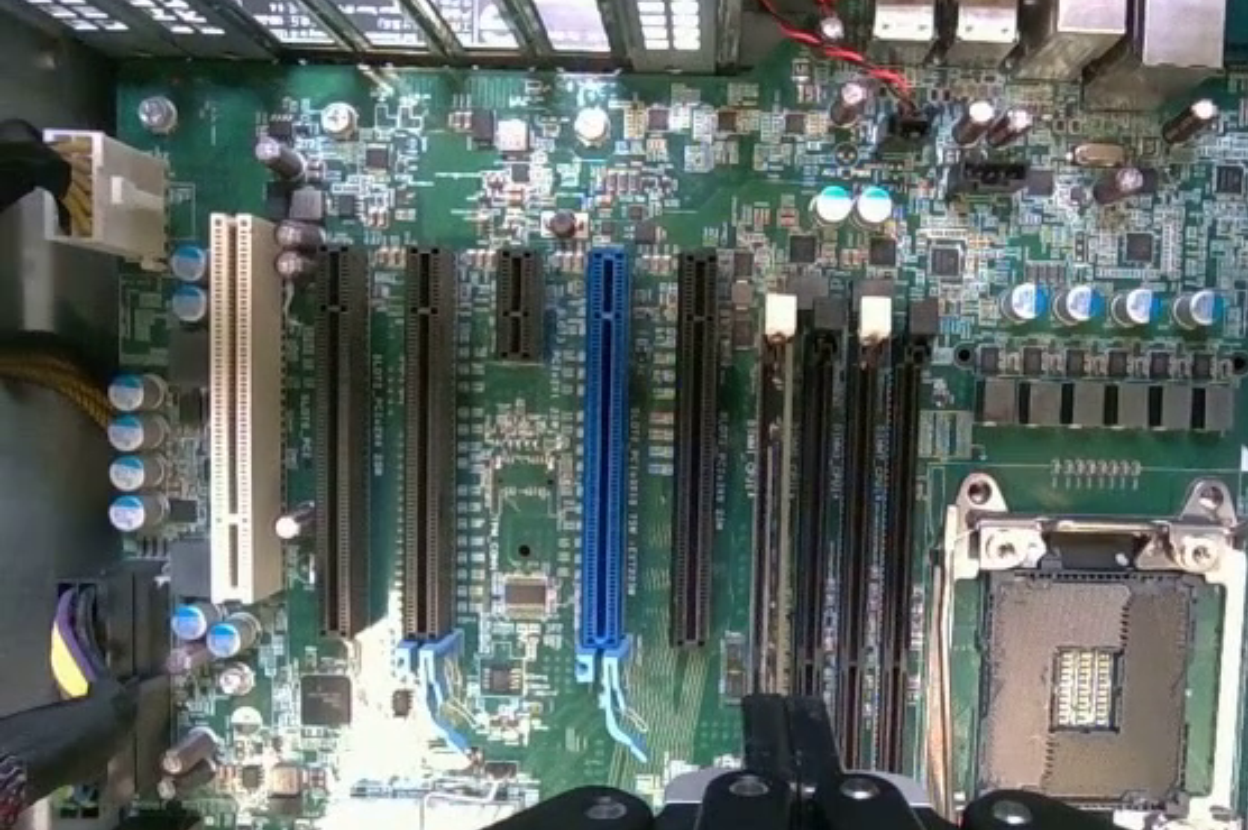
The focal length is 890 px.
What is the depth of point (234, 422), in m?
0.194
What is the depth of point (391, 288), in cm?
20.6
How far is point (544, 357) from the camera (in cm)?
20.6
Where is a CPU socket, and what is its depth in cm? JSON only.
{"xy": [1092, 678], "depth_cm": 21.1}
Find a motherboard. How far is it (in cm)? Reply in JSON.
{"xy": [676, 196], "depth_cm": 20.5}
